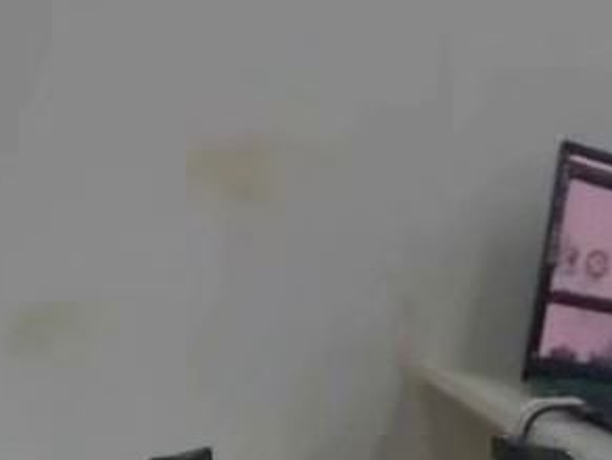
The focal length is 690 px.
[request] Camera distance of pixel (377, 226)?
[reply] About 74.6 cm.
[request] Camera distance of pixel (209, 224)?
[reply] About 69.3 cm.
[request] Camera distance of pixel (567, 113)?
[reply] About 80.8 cm.
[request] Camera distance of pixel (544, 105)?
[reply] About 79.8 cm.
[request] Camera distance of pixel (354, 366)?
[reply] About 74.4 cm.
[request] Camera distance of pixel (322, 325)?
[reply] About 73.2 cm.
